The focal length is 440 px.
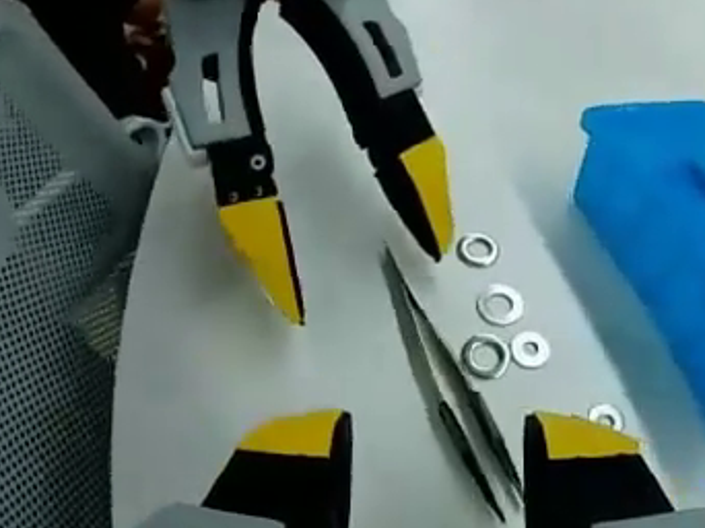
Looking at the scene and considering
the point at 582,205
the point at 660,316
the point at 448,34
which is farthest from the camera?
the point at 448,34

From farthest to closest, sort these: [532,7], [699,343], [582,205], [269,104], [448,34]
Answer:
[532,7], [448,34], [269,104], [582,205], [699,343]

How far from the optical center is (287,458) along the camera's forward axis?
91mm

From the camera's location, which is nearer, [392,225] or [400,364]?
[400,364]

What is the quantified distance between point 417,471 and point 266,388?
0.210ft

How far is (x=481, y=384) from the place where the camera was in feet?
0.51

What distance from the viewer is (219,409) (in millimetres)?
158

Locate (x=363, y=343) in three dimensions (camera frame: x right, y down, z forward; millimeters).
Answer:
(4, 31, 172)

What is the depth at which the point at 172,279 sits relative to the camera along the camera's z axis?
0.20 metres

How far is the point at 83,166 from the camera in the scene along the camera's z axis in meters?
0.23

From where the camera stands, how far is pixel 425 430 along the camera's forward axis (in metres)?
0.15

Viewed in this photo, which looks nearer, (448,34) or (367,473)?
(367,473)

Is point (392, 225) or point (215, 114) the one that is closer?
point (215, 114)

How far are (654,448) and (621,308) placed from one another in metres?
0.07

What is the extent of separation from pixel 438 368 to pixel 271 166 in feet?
0.32

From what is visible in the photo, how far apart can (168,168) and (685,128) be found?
0.32m

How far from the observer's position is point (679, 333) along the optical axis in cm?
14.0

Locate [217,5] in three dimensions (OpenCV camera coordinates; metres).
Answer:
(-0.054, -0.092, 0.135)

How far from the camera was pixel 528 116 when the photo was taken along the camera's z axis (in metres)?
0.26

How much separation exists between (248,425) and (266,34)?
371 mm

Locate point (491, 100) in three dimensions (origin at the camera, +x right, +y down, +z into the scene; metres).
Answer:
(0.095, -0.114, 0.277)

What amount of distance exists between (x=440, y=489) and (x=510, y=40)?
1.219 ft

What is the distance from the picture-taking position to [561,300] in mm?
172
